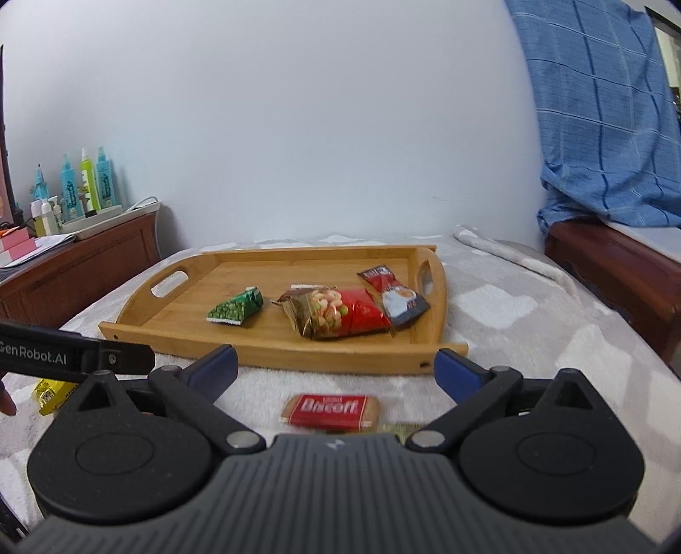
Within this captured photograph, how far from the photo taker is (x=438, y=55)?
538 millimetres

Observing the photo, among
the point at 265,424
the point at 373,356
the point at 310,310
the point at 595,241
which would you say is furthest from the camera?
the point at 595,241

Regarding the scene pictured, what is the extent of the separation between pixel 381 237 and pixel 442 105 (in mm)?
329

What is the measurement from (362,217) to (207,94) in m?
0.492

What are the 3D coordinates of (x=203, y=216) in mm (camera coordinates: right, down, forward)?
(-350, -144, 772)

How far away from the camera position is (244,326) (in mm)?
308

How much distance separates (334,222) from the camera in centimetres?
72.3

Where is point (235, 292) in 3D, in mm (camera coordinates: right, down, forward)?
(-130, 27, 392)

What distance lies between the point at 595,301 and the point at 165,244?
3.232ft

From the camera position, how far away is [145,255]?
690mm

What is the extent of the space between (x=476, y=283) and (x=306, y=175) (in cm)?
46.2

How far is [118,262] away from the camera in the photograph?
59.6cm

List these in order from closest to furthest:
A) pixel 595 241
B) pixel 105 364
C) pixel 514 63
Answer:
1. pixel 105 364
2. pixel 595 241
3. pixel 514 63

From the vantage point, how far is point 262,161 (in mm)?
695

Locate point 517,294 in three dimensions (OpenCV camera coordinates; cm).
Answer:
(21.7, 2.8, 33.8)

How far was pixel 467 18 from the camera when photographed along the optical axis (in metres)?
0.484

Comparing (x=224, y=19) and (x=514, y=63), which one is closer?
(x=514, y=63)

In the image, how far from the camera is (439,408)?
20.0 centimetres

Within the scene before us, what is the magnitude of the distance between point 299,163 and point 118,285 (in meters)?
0.500

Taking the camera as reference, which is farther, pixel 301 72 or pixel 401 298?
pixel 301 72

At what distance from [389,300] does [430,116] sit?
1.606ft

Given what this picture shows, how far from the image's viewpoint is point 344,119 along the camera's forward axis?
0.632 metres

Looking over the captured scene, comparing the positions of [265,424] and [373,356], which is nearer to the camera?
[265,424]
